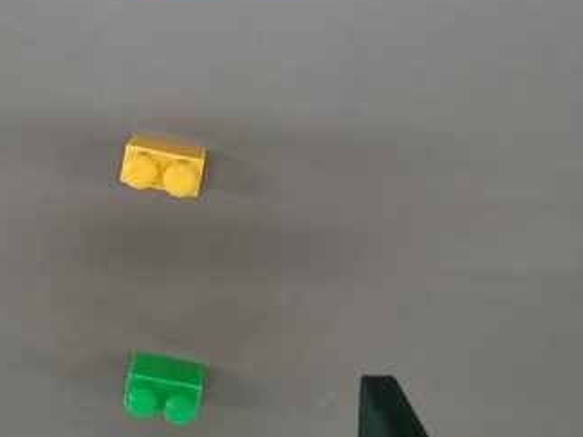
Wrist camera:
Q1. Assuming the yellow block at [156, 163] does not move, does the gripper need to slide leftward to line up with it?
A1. Yep.

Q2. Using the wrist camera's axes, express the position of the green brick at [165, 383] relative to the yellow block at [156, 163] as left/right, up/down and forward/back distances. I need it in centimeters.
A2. Right by 0.5 cm; down by 18.6 cm; forward by 3.9 cm.

